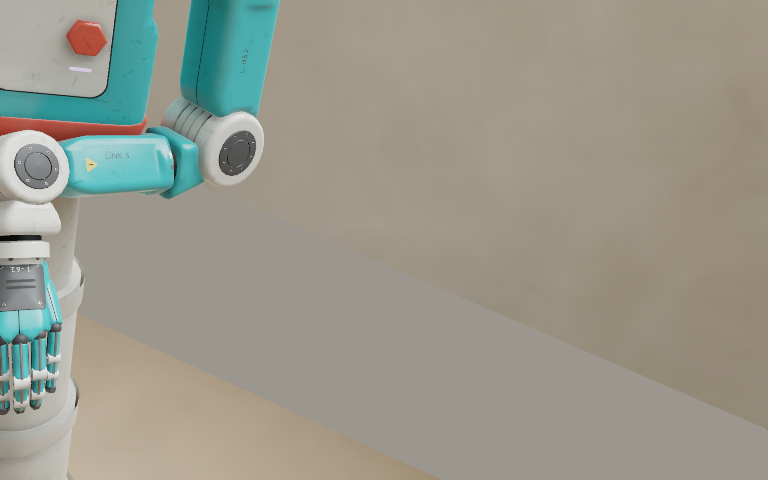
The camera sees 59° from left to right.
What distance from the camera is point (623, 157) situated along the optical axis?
2.363 metres

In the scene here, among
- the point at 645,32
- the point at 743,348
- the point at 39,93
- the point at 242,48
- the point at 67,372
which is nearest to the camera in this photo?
the point at 39,93

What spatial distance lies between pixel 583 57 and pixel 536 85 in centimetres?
17.8

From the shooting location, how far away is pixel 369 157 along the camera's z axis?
2.612m

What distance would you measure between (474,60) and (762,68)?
3.004 feet

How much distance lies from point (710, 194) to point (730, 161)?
13.0cm

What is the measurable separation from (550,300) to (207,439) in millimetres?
1466

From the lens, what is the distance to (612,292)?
2.586m

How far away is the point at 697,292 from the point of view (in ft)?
8.197

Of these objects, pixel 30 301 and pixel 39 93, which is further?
pixel 39 93

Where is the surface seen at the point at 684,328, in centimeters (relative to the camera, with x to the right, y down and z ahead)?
(114.9, 33.8, 257.1)

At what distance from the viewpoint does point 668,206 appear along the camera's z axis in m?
2.393

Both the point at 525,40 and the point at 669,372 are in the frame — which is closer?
the point at 525,40

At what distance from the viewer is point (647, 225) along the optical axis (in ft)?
8.011

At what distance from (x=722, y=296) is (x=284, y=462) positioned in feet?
5.600

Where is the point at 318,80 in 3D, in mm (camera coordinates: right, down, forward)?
(-247, -601, 2535)

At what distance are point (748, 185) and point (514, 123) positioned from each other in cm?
81.8

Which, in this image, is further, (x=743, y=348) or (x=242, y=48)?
(x=743, y=348)

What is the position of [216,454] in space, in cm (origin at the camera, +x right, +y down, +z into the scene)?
(-43.5, 55.7, 174.5)

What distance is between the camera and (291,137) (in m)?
2.663

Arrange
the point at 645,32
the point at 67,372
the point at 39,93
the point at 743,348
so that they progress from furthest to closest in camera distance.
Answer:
the point at 743,348 → the point at 645,32 → the point at 67,372 → the point at 39,93

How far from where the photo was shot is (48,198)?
53.2 cm

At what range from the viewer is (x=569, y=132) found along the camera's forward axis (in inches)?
93.49
